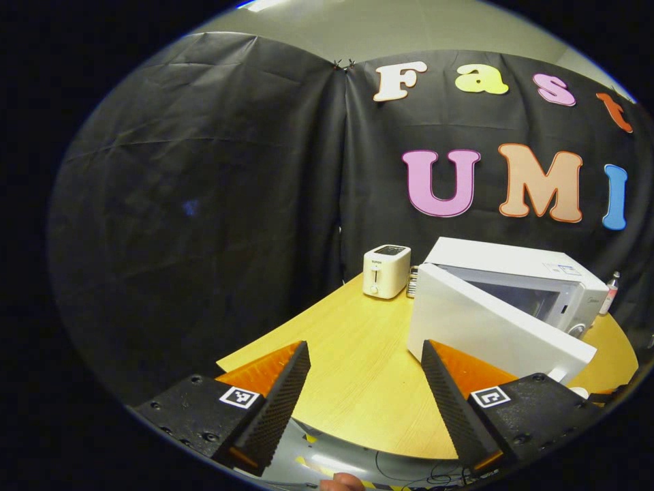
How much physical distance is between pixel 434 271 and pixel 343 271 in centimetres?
73.5

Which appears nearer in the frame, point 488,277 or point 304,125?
point 488,277

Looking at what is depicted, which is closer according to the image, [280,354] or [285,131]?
[280,354]

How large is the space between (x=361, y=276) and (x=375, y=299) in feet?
0.64

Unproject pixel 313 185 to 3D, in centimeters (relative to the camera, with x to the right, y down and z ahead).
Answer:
(-6.0, -27.6, 85.3)

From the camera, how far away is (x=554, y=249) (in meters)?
0.44

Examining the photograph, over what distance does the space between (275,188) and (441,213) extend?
0.60 meters

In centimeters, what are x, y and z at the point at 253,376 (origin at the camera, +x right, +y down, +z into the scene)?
(-4.5, 8.0, 9.6)

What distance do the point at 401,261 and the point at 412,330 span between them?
1.041 ft

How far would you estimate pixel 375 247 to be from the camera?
917 millimetres

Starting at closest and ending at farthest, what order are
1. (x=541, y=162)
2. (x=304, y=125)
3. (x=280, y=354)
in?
(x=280, y=354)
(x=541, y=162)
(x=304, y=125)

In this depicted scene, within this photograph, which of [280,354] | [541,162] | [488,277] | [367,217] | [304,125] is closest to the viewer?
[280,354]

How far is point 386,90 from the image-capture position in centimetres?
72.1

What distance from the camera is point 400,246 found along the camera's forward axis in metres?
0.77

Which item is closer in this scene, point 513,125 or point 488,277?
point 488,277

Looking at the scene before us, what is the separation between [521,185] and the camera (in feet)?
1.61

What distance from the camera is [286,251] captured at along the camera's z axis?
77.7 centimetres

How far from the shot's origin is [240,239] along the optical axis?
0.65 m

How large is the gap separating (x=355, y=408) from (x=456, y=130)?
3.227ft

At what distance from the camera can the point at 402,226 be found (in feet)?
2.71

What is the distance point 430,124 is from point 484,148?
238 mm

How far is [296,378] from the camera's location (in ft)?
0.36

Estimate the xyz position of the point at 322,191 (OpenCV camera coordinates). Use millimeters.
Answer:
(-24, -250, 877)
